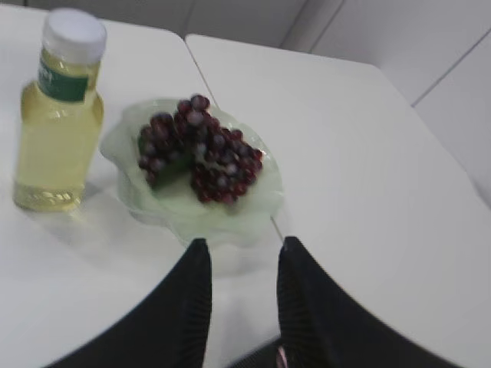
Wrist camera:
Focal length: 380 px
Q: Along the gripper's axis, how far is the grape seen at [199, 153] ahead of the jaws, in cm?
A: About 31.5 centimetres along the axis.
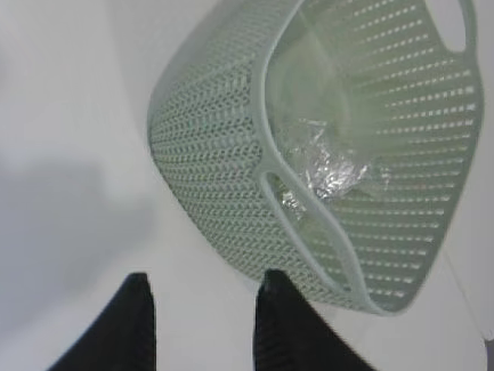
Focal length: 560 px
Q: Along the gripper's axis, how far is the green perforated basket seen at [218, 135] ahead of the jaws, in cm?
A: About 11.6 centimetres along the axis.
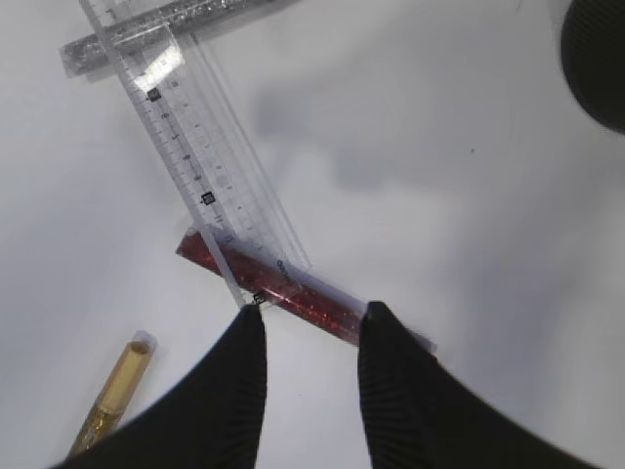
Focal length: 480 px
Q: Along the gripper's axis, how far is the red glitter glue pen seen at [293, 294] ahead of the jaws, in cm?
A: About 8.6 centimetres along the axis.
